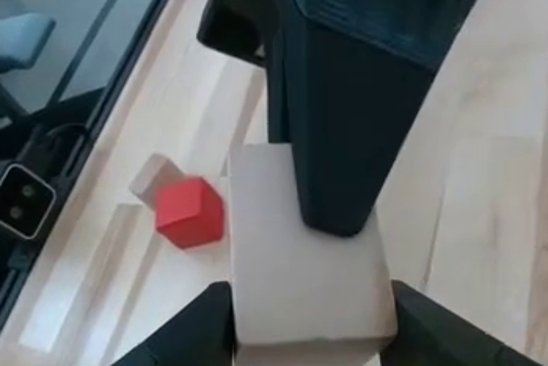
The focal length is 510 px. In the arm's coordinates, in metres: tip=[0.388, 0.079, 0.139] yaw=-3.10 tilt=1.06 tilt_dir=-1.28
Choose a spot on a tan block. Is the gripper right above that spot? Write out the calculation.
Tan block: pixel (311, 286)
Spot straight below the gripper: (303, 305)
Offset right in the image: about 0.007 m
Offset up in the image: about -0.004 m
Image right, in the arm's axes = (cos(yaw), sin(yaw)) = (cos(-3.10), sin(-3.10)) = (-0.999, -0.042)
Image up, in the arm's axes = (-sin(yaw), cos(yaw)) = (0.042, -0.999)
Move = offset right * image right + offset up * image up = 0.007 * (-0.999, -0.042) + (-0.004) * (0.042, -0.999) = (-0.007, 0.004) m
New position = tip + move = (0.388, 0.079) + (-0.007, 0.004) = (0.381, 0.083) m
Distance to move = sqrt((-0.007)^2 + 0.004^2) = 0.008 m
Lined up (within 0.02 m)? 0.008 < 0.02, so yes
